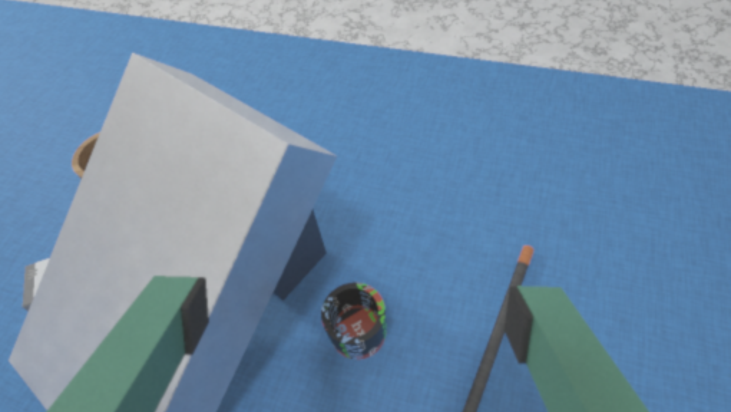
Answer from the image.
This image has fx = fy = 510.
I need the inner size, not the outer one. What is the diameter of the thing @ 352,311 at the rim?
0.03m

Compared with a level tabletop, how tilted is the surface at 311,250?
90°

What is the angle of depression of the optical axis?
55°

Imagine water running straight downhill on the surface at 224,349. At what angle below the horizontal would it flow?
90°

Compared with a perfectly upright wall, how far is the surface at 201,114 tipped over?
52°

